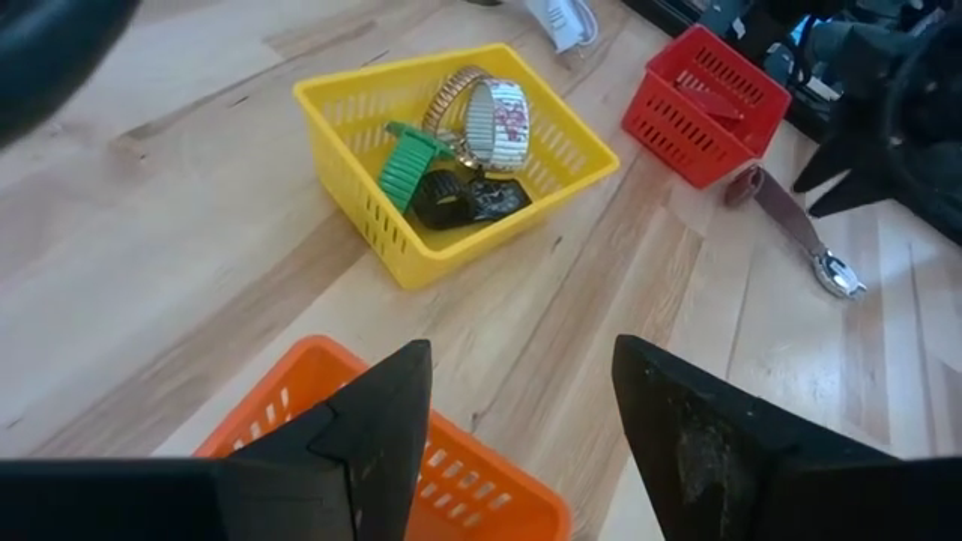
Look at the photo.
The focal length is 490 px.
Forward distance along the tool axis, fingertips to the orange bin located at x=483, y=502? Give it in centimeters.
4.4 centimeters

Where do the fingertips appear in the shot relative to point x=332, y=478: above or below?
above

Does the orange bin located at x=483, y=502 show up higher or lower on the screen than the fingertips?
lower

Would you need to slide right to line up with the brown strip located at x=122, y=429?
nope

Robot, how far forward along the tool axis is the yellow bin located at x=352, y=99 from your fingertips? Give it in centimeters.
17.4 centimeters

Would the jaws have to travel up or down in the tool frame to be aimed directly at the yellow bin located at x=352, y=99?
up

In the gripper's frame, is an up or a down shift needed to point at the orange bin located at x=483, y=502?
down

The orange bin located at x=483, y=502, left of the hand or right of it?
left

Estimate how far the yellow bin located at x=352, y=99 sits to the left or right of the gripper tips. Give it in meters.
0.080 meters to the left

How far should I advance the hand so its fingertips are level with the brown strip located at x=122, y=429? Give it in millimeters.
53 millimeters

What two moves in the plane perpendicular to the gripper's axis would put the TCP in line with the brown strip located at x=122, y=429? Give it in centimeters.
14.6 centimeters to the left / 6.1 centimeters down

